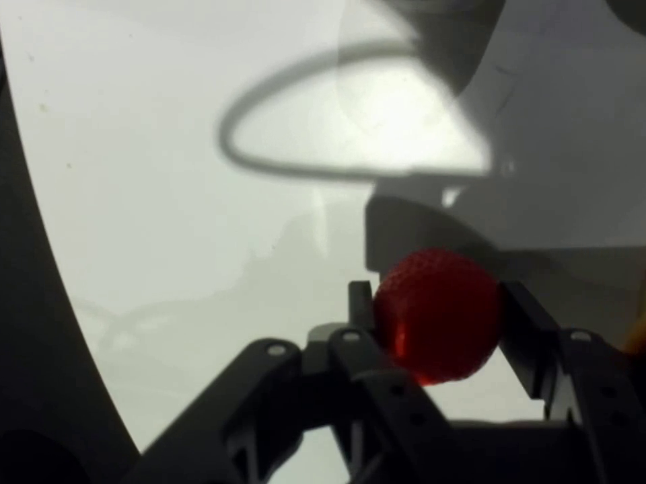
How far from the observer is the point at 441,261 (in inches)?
5.96

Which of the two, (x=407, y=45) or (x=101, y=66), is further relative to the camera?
(x=101, y=66)

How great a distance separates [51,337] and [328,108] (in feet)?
4.587

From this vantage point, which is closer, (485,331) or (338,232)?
(485,331)

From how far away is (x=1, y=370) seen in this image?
4.745 ft

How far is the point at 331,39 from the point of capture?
169mm

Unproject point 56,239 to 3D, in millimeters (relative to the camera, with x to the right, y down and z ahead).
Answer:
(-129, -1, 245)

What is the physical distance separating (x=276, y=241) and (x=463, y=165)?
0.081 metres

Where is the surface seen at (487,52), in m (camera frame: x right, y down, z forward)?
(0.053, -0.061, 0.156)

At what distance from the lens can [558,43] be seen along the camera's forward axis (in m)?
0.149

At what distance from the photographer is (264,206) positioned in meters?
0.202

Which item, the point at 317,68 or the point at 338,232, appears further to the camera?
the point at 338,232

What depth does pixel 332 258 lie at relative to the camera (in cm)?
20.1

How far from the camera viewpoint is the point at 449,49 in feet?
0.521

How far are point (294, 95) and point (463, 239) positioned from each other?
8.2 cm

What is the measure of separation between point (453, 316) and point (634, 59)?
0.095 m

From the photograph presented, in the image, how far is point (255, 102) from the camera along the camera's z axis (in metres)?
0.186
